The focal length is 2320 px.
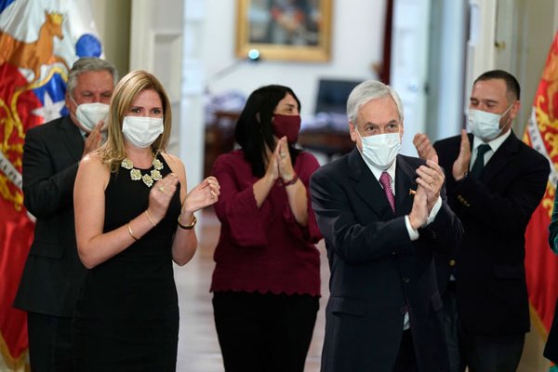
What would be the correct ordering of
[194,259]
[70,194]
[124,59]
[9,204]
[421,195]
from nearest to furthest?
[421,195] < [70,194] < [9,204] < [124,59] < [194,259]

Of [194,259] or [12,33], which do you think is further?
[194,259]

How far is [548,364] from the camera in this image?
12056mm

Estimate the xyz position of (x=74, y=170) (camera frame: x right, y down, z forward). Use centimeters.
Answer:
(-83, -6, 940)

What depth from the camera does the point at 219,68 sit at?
1411 inches

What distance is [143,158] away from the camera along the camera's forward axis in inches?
325

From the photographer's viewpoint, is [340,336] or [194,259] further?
[194,259]

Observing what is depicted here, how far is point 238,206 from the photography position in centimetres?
1023

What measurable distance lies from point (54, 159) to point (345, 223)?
230cm

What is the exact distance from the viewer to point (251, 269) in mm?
10302

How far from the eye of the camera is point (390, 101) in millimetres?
8053

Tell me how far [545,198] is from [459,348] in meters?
1.90

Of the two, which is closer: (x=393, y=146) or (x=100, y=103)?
(x=393, y=146)

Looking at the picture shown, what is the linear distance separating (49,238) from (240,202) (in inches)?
35.7

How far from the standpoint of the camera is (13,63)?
39.2ft

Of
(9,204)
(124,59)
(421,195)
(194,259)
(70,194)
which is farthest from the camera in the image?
(194,259)

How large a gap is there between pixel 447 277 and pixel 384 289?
2.13m

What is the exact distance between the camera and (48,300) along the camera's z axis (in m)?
9.83

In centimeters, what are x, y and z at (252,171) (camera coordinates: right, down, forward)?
(-12, -7, 1059)

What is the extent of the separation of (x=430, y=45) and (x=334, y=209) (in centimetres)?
1763

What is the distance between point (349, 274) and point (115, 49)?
656 cm

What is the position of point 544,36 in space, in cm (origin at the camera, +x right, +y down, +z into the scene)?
(146, -82, 1276)

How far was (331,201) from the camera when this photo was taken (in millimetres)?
8037
